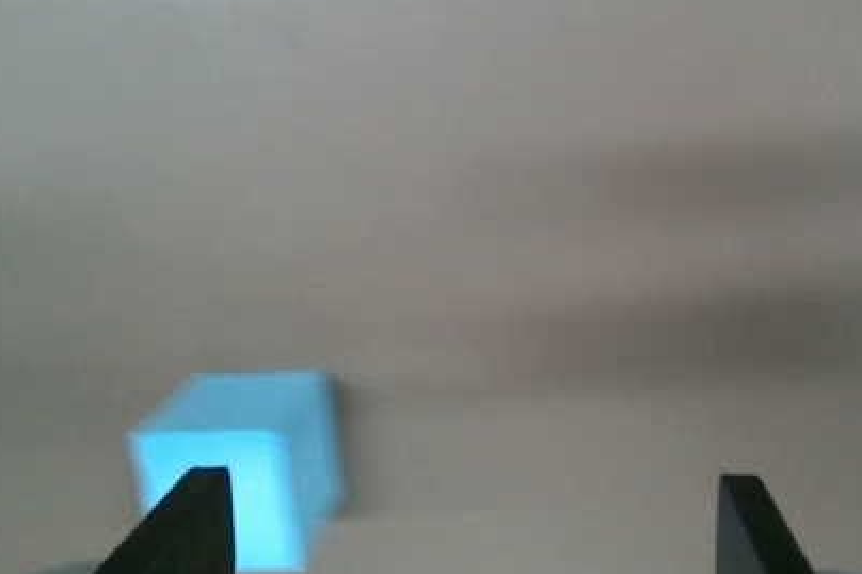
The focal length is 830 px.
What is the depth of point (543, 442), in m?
0.379
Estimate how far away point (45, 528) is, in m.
0.400
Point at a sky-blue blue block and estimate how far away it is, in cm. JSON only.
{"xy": [259, 425], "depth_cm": 32.1}
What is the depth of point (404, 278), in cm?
36.8
